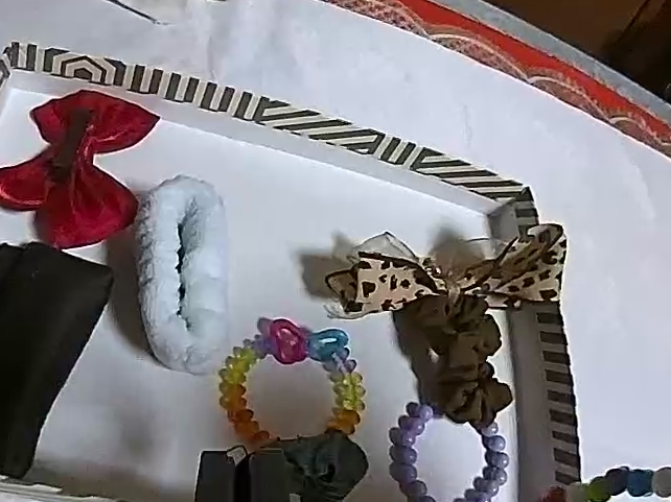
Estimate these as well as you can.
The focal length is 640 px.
**If the pale blue scrunchie were shoved sideways into the leopard bow at (455, 281), which side of the pale blue scrunchie would take the hit, left or right, as the camera sees it?**
right

**Which side of the red bow at (67, 168), right or left in the camera view, faces away from the leopard bow at (455, 281)?**
left

**Facing the camera, which way do I nudge the red bow at (67, 168) so it gets nearer the pale blue scrunchie, my right or left?**
left

